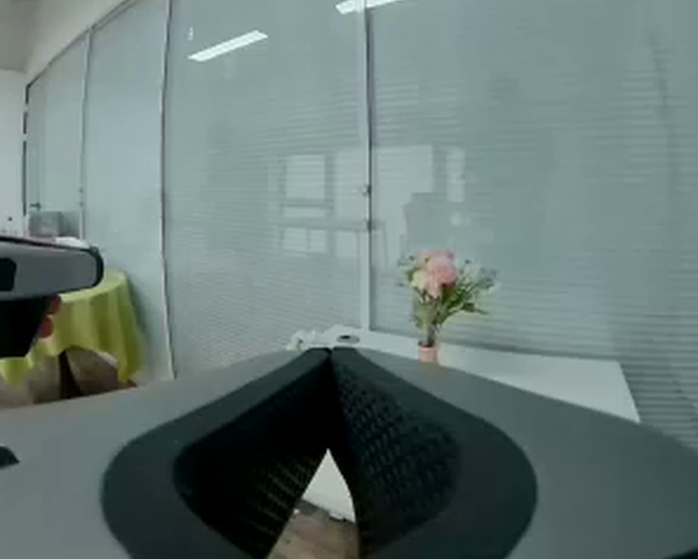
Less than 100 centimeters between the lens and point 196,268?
No
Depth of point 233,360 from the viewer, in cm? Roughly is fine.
It's about 151 centimeters away.
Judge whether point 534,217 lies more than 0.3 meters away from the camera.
Yes
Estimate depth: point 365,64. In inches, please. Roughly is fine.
37 inches from the camera.
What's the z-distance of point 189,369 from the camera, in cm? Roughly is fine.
It's roughly 170 centimeters from the lens.
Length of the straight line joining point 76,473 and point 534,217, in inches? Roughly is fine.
38 inches
